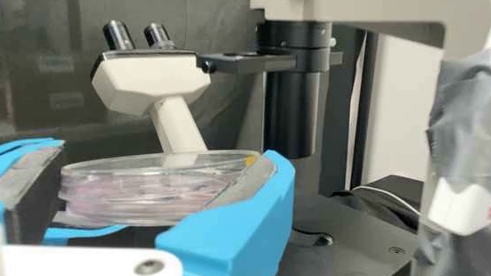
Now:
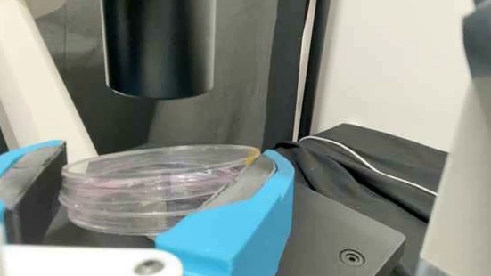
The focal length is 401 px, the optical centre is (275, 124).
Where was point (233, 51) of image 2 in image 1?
hidden
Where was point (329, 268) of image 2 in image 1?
[382, 255]
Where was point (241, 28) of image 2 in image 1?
hidden
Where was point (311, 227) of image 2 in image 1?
[370, 235]
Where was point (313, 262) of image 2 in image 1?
[372, 252]
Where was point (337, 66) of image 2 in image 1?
[382, 125]
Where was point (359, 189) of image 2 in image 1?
[407, 230]
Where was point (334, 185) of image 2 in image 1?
hidden
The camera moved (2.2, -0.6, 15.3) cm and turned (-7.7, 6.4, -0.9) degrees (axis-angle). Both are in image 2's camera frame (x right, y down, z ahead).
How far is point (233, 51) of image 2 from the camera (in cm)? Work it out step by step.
In image 1: hidden, so can't triangulate
Depth: about 83.6 cm
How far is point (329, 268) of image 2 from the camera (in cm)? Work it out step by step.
In image 1: (382, 255)
Lens distortion: small
Corrected for the turn = (382, 255) rotated by (7.7, -6.4, 0.9) degrees = (331, 196)
Disparity in y = 196 - 268 = -72 px
Pixels from centre = 196 - 124 = 72 px
Depth = (focal length * move down - pixels from centre * move ahead) / disparity = (401 * (-0.6) - 72 * 15.3) / (-72) = (-240.6 - 1101.6) / (-72) = -1342.2 / (-72) = 18.6 cm
